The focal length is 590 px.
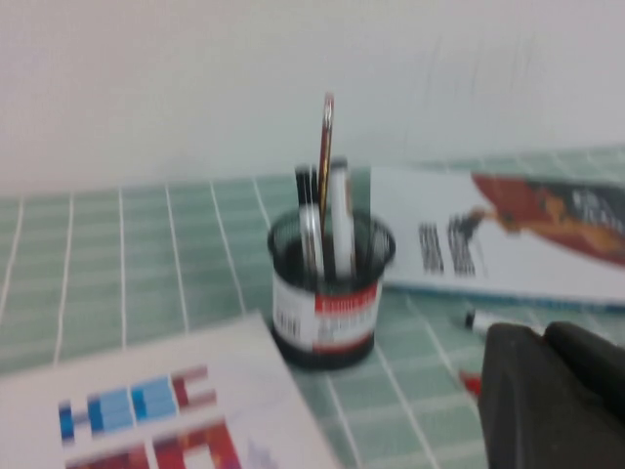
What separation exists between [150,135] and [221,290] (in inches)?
8.46

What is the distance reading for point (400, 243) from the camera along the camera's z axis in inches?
22.20

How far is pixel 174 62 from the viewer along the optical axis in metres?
0.60

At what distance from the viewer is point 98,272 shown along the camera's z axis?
54.9cm

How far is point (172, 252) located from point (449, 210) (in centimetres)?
28.6

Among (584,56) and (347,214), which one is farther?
(584,56)

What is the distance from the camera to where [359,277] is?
40.9 centimetres

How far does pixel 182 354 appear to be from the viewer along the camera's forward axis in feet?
1.45

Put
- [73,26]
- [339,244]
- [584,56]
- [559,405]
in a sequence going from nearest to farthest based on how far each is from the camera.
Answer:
[559,405]
[339,244]
[73,26]
[584,56]

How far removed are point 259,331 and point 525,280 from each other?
0.24 meters

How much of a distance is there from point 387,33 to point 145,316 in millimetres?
386

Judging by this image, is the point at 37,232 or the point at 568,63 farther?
the point at 568,63

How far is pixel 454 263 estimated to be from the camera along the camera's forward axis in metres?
0.54

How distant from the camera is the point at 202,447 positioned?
37.7cm

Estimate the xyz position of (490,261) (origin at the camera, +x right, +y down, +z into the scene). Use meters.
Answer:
(0.169, 0.017, 0.545)

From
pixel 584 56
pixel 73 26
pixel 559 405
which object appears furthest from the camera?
pixel 584 56

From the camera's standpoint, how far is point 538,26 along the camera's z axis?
67.3 centimetres

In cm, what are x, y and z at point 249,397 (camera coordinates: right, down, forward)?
(-3.9, 10.7, 41.0)

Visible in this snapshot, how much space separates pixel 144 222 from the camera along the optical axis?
2.042 feet

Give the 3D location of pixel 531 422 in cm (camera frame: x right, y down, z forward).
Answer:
(2.8, 2.2, 7.4)

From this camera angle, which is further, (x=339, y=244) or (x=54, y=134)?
(x=54, y=134)

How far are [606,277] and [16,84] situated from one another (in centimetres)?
58.2

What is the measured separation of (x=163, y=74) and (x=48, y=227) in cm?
19.5
